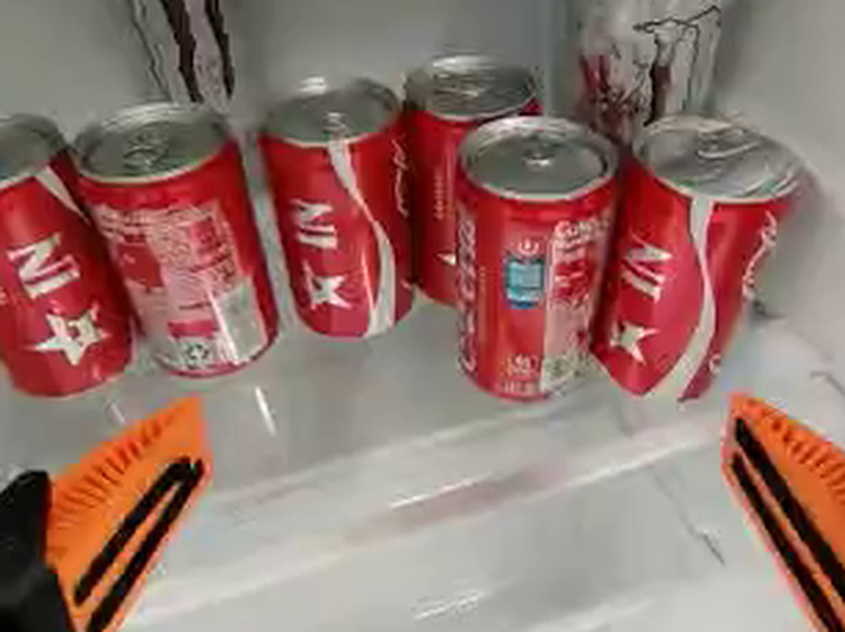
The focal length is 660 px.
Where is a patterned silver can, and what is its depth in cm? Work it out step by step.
Location: (650, 1)
Edges: (572, 23), (722, 23)
Apparent span = 722 − 572 = 150 px
True span ≈ 5.7 cm
Distance = focal length × true span / apparent span = 660 × 5.7 / 150 = 25.1 cm
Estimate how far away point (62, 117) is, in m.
0.360
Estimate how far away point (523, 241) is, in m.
0.220
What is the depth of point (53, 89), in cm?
35.1
